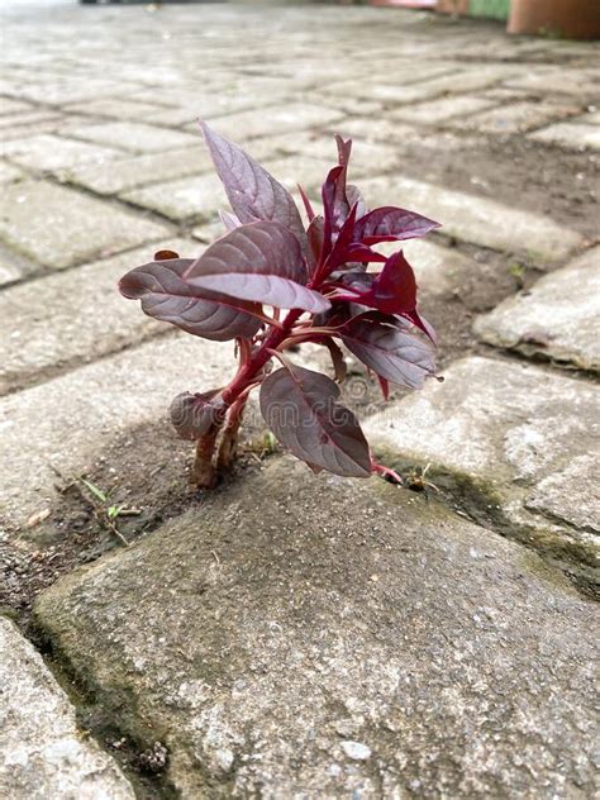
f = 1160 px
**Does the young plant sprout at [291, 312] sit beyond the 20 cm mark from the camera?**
yes

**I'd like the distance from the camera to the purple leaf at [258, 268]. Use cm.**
Close to 33.8 cm.

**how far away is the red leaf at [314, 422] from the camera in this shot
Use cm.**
Estimated at 37.4 cm.

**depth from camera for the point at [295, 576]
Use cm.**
Looks like 39.7 cm.

